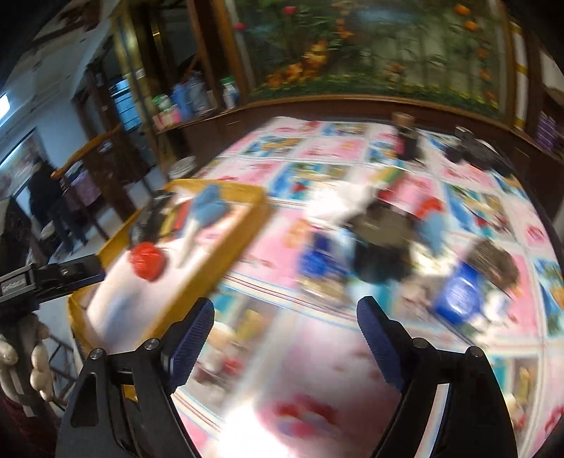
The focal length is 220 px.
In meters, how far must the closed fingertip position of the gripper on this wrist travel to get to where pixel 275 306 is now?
0.084

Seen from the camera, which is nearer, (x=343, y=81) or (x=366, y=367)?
(x=366, y=367)

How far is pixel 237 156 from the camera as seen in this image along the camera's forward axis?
493 millimetres

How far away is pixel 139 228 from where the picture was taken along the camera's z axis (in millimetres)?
298

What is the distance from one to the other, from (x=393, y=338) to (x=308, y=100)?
139.1 cm

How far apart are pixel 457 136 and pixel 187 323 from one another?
2.425ft

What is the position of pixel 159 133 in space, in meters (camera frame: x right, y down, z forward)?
(-1.212, -1.045, 1.644)

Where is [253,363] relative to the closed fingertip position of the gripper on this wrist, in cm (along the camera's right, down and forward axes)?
(-2.9, 7.0, 4.1)

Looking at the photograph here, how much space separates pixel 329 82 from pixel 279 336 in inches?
55.64

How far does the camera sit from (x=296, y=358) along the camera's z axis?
0.548ft

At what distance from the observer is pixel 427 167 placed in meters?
0.337

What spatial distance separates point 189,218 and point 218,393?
0.243 meters

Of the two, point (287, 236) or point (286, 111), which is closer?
point (287, 236)

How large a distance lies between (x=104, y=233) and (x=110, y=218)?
2165 millimetres

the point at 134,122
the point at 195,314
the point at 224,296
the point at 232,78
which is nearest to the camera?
the point at 195,314

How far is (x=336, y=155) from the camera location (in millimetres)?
413

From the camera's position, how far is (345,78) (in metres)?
1.013

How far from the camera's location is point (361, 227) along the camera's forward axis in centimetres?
18.4

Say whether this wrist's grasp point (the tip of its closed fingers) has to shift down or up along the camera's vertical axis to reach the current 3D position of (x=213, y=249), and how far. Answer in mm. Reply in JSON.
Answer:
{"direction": "up", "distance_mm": 29}

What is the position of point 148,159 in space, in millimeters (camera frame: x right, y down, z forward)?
(-2501, -1515, 3189)

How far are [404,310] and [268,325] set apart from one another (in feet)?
0.428

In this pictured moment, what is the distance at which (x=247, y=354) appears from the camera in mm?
177

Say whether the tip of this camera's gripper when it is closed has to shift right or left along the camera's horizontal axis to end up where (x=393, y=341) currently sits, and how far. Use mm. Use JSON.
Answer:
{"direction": "right", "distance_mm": 41}

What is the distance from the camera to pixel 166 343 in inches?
2.75

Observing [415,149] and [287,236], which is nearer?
[287,236]

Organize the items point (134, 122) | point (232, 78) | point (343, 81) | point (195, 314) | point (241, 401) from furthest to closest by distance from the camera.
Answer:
point (134, 122) > point (232, 78) > point (343, 81) > point (241, 401) > point (195, 314)

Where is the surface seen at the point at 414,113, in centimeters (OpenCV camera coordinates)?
(71.7, -71.3, 89.5)
